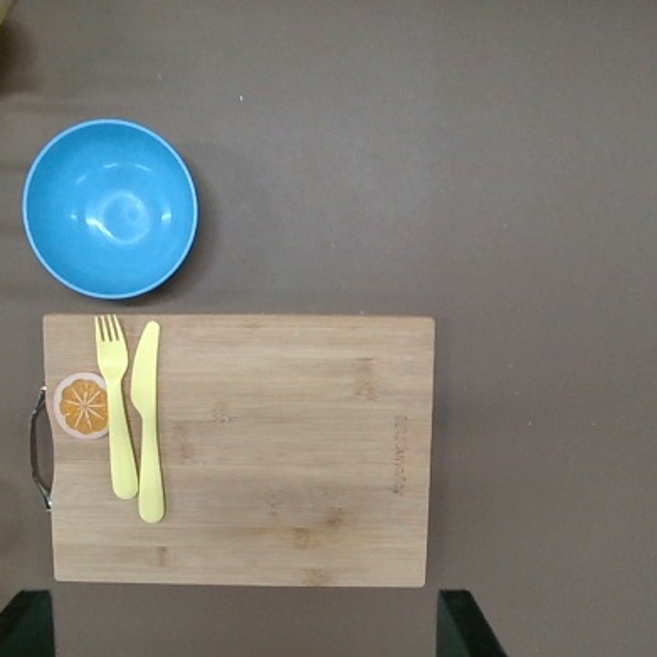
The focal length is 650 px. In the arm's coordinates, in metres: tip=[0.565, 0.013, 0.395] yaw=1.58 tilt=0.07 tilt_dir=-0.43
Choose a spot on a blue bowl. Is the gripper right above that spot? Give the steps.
Blue bowl: pixel (108, 204)
Going straight down, the gripper lands at: (290, 361)
Offset right in the image ≈ -0.147 m
Offset up in the image ≈ 0.132 m
Image right, in the arm's axes = (cos(yaw), sin(yaw)) = (cos(1.58), sin(1.58)) = (-0.009, 1.000)
Image up, in the arm's axes = (-sin(yaw), cos(yaw)) = (-1.000, -0.009)
Move = offset right · image right + offset up · image up = -0.147 · (-0.009, 1.000) + 0.132 · (-1.000, -0.009) = (-0.131, -0.148) m
Goal = tip + move = (0.565, 0.013) + (-0.131, -0.148) = (0.434, -0.135) m
Length of the move = √((-0.131)² + (-0.148)²) = 0.198 m
Lined up (within 0.02 m)? 0.198 ≥ 0.02, so no
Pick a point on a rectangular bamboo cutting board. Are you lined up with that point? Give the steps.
Rectangular bamboo cutting board: pixel (294, 417)
Going straight down, the gripper lands at: (290, 361)
Offset right in the image ≈ 0.003 m
Offset up in the image ≈ -0.047 m
Image right, in the arm's axes = (cos(yaw), sin(yaw)) = (cos(1.58), sin(1.58)) = (-0.009, 1.000)
Image up, in the arm's axes = (-sin(yaw), cos(yaw)) = (-1.000, -0.009)
Move = offset right · image right + offset up · image up = 0.003 · (-0.009, 1.000) + (-0.047) · (-1.000, -0.009) = (0.047, 0.003) m
Goal = tip + move = (0.565, 0.013) + (0.047, 0.003) = (0.612, 0.016) m
Length of the move = √(0.047² + 0.003²) = 0.047 m
Lined up (within 0.02 m)? 0.047 ≥ 0.02, so no
